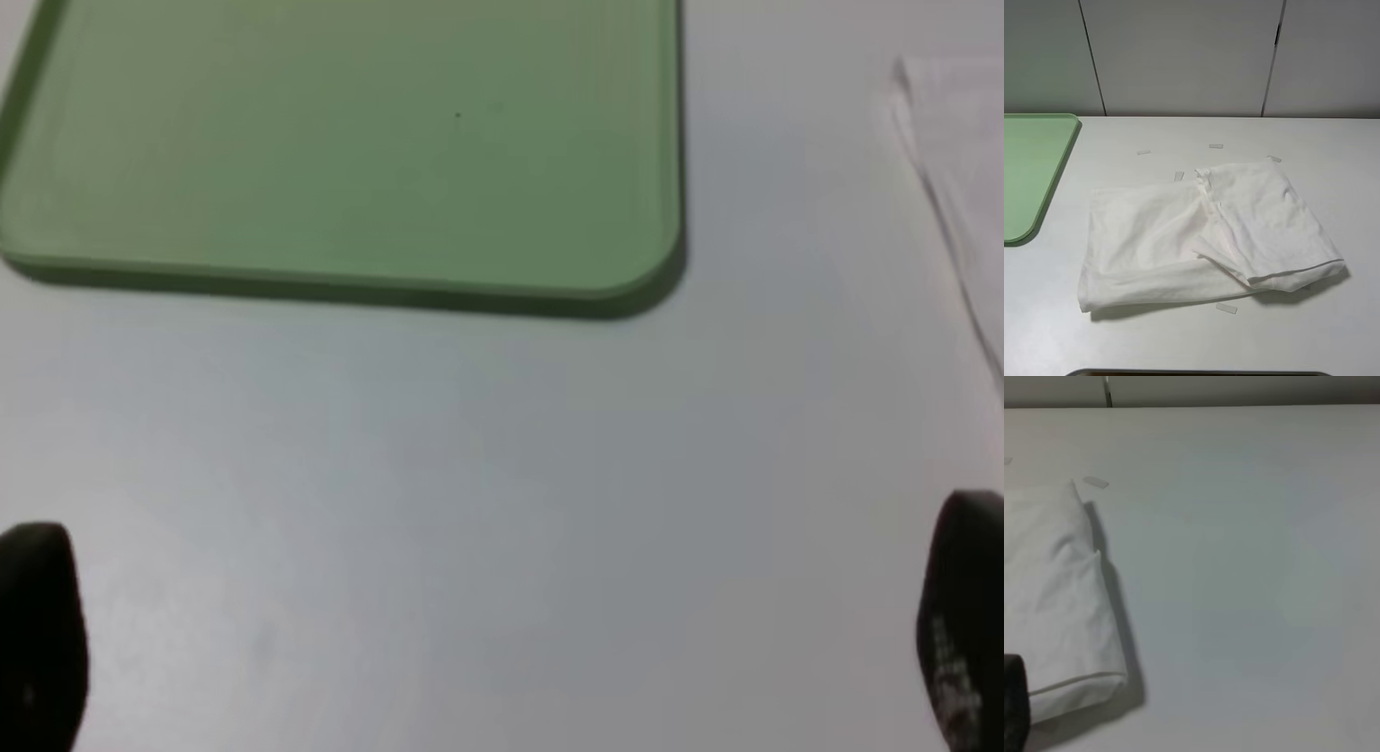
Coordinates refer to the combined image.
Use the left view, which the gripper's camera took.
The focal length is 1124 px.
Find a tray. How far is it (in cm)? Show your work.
Position in the image: (356, 69)
Endpoints: (8, 91), (680, 91)
Span in the image = 680 - 8 = 672 px
Physical span ~ 24.0 cm
Distance = focal length * physical span / span in the image = 1124 * 24.0 / 672 = 40.1 cm
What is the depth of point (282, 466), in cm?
33.8
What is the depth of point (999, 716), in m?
0.09
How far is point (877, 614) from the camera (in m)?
0.11
